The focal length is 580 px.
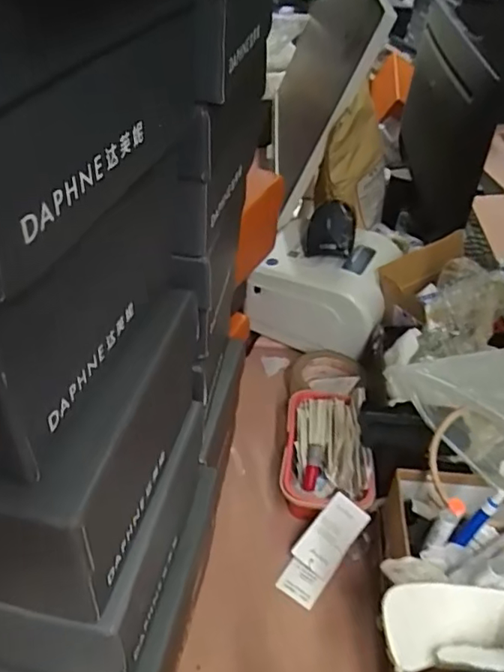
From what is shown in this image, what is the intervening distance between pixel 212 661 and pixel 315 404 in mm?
308

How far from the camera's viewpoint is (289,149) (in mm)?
1247

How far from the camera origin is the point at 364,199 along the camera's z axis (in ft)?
3.12

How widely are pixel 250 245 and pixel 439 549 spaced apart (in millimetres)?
368

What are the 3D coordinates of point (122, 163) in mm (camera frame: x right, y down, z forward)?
(-48, -64, 219)

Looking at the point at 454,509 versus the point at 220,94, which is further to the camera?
the point at 454,509

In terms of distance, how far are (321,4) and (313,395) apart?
1050mm

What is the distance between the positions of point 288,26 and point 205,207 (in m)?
1.22

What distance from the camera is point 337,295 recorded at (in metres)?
0.79

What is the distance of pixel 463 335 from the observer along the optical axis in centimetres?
70.3

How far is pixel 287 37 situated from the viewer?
1.40 meters

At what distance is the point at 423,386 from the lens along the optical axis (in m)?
0.59

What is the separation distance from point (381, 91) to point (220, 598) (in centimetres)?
144.6

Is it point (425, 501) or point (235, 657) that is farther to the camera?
point (425, 501)

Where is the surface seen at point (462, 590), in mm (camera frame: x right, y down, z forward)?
(168, 203, 462)

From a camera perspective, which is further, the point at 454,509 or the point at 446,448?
the point at 446,448

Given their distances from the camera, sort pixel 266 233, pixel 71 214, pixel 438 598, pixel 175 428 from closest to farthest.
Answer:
pixel 71 214, pixel 175 428, pixel 438 598, pixel 266 233

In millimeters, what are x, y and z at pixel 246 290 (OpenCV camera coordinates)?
(-8, -62, 798)

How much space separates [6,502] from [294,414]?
0.50 metres

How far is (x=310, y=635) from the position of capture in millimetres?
560

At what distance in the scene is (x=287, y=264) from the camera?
82.8 centimetres

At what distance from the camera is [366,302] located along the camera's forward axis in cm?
79.7

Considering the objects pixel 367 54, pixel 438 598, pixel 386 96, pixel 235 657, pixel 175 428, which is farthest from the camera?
pixel 386 96
